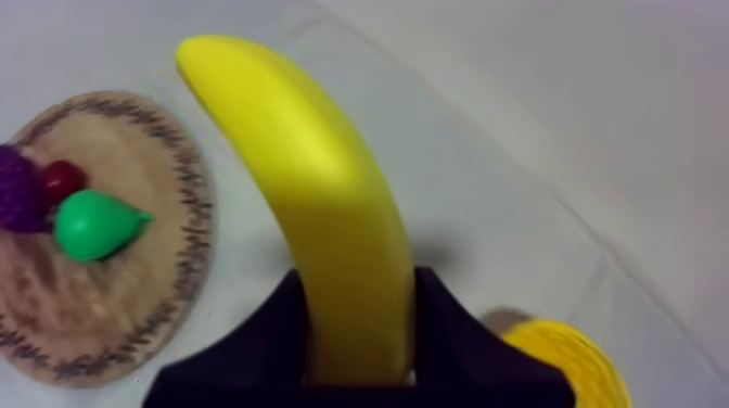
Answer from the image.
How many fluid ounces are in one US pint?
16 fluid ounces

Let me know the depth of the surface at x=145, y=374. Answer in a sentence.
The depth is 31.2 cm.

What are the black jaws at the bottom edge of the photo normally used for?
Gripping and holding objects

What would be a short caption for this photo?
Gripper holding a banana above a pale surface

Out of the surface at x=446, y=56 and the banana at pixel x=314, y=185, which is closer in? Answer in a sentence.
That's the banana at pixel x=314, y=185.

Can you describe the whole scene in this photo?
A yellow banana, probably a toy, is held between black gripper jaws over a pale, creased surface. On the left is a round tan board or plate with a dark patterned rim, with green, red and purple fruit-like items on it. Part of a round yellow object shows at the lower right.

